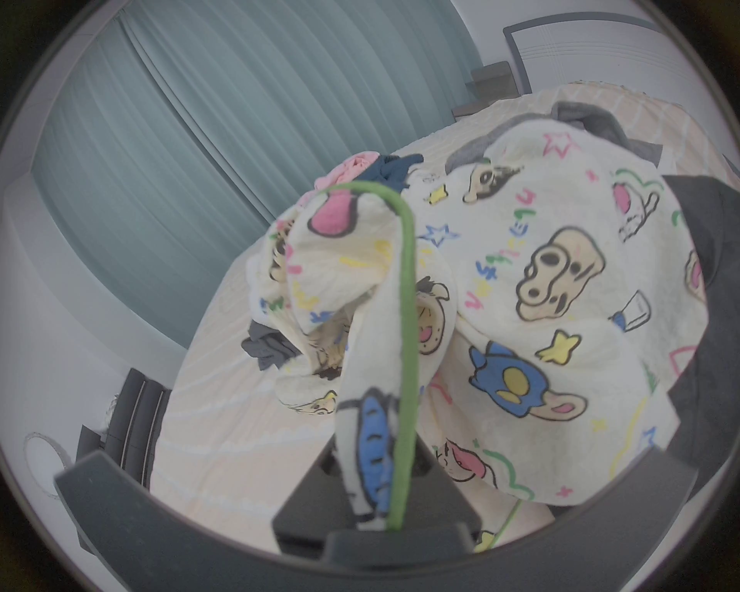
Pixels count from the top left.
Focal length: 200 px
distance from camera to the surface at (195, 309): 1.343m
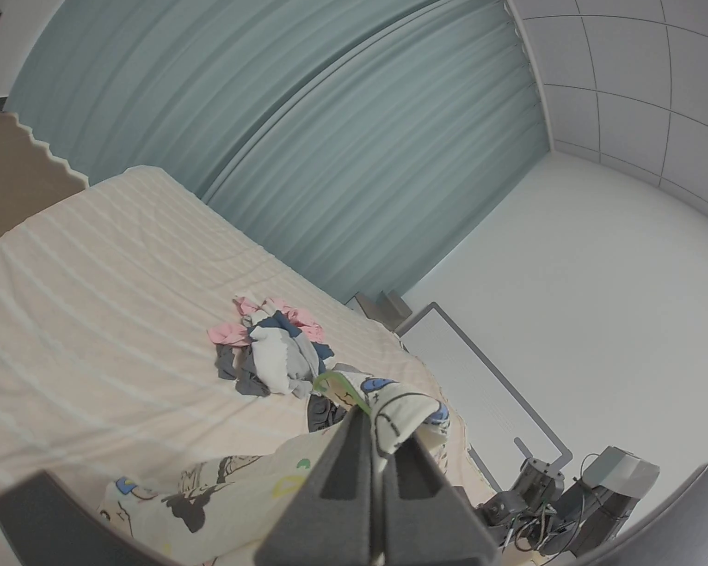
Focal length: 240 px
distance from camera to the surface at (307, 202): 1.436m
